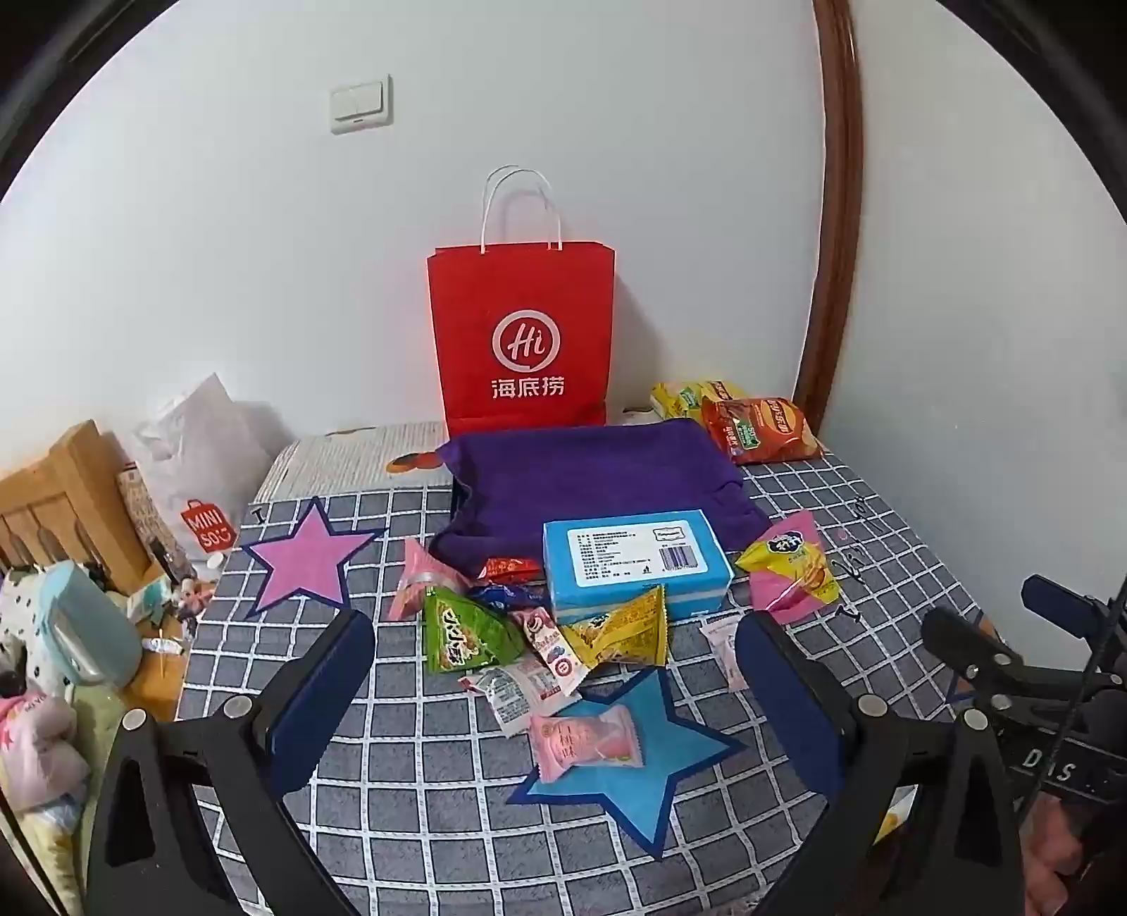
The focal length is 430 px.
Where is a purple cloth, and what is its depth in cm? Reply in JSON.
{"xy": [526, 478], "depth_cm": 53.8}
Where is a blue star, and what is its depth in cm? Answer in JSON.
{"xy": [678, 749], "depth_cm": 26.9}
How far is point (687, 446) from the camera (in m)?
0.570
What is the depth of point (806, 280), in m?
0.652
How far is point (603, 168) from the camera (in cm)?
49.5
